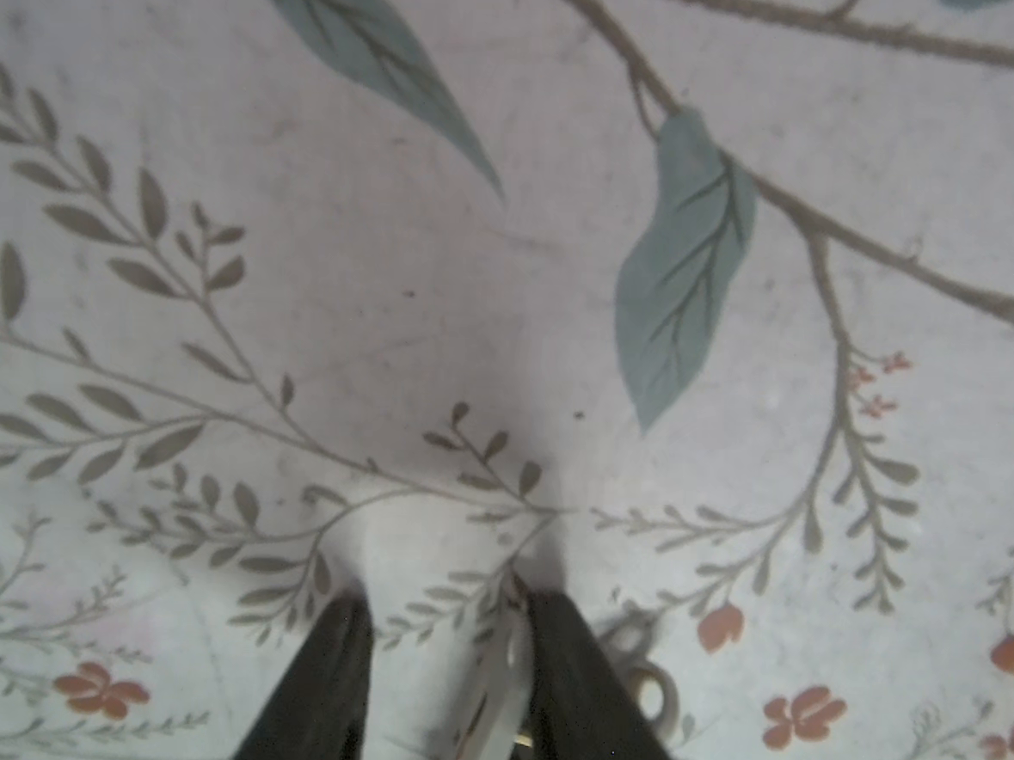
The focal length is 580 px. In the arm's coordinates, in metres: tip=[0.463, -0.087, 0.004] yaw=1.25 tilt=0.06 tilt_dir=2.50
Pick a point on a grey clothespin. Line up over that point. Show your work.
Grey clothespin: pixel (493, 683)
Spot straight below the gripper: (464, 617)
Offset right in the image ~ 0.005 m
Offset up in the image ~ -0.009 m
Image right, in the arm's axes = (cos(yaw), sin(yaw)) = (cos(1.25), sin(1.25)) = (0.315, 0.949)
Image up, in the arm's axes = (-sin(yaw), cos(yaw)) = (-0.949, 0.315)
Move = offset right * image right + offset up * image up = 0.005 * (0.315, 0.949) + (-0.009) * (-0.949, 0.315) = (0.010, 0.002) m
Target = tip + move = (0.463, -0.087) + (0.010, 0.002) = (0.473, -0.085) m
Distance to move = sqrt(0.010**2 + 0.002**2) = 0.010 m
Lined up already (within 0.02 m)? 0.010 < 0.02, so yes
